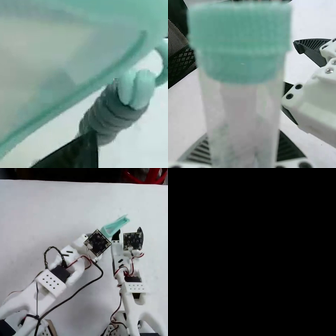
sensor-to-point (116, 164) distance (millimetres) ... 260
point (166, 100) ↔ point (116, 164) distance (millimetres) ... 90
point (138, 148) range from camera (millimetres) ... 272
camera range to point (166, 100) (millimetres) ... 315
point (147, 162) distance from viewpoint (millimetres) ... 263
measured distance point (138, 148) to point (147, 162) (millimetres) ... 14
